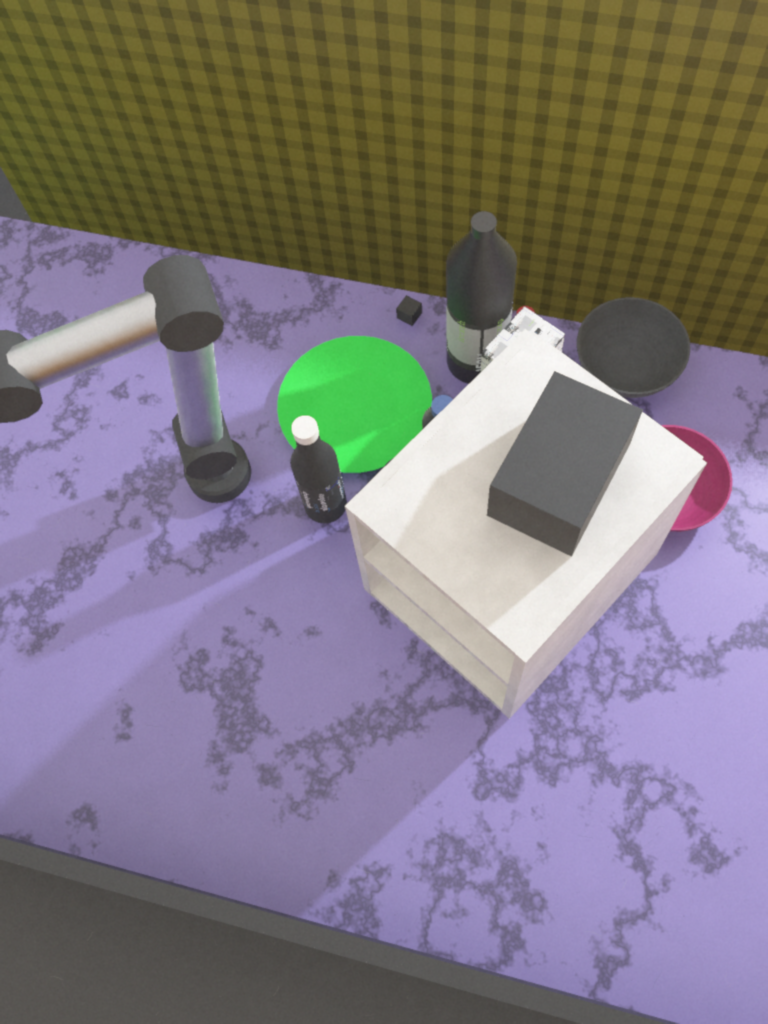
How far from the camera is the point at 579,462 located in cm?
103.2

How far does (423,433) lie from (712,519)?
1.440 feet

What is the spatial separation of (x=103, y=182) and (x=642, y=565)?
1304 millimetres

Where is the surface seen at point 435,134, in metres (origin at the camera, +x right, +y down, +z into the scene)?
(0.082, -0.602, 1.641)

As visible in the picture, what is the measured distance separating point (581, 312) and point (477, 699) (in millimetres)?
949

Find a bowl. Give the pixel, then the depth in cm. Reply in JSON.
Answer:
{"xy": [633, 346], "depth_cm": 149.4}

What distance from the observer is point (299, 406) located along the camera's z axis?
1.480 m

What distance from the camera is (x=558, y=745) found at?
1.286 m

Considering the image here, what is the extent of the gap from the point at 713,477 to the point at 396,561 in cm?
47.0

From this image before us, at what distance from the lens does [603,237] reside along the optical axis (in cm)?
176.6

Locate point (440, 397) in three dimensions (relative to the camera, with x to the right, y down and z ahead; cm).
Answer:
(7.2, -14.7, 132.1)

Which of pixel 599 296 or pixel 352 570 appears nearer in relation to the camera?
pixel 352 570

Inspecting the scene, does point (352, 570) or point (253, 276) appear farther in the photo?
point (253, 276)

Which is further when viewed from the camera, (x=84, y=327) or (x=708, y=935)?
(x=708, y=935)

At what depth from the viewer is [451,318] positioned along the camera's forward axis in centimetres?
136.8

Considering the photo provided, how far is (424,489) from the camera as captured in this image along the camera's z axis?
3.666 feet

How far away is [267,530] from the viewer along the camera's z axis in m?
1.419

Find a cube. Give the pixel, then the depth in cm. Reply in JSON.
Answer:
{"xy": [409, 310], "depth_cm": 151.0}

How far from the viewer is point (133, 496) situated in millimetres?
1450
